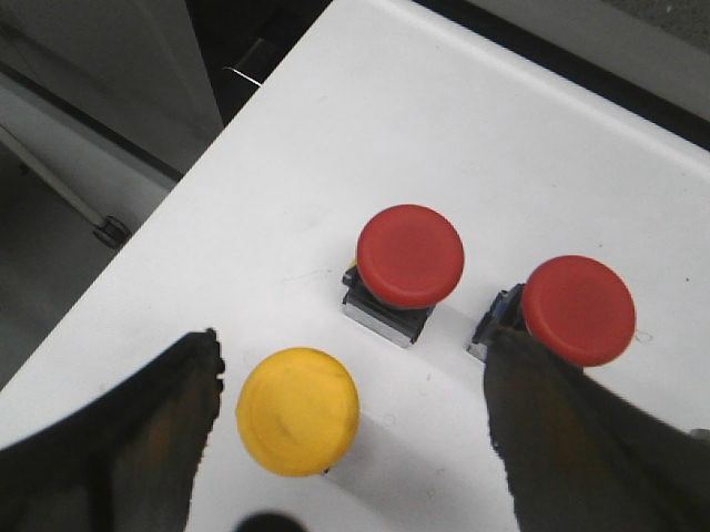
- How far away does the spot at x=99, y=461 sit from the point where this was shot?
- 6.9 cm
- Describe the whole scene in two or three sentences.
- A white surface seen from above holds a few round-topped objects, two of them red and one yellow, and the red ones have darker bases. Two blurry dark shapes, likely the gripper's fingers, reach in from the bottom of the photo. Dark grey areas lie beyond the edges of the white surface.
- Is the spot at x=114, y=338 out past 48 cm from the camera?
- No
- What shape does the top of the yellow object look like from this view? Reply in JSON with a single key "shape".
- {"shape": "round"}
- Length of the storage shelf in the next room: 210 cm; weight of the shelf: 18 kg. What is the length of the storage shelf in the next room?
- 210 cm
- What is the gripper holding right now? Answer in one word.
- Nothing
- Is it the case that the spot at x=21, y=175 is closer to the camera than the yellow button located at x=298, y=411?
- No
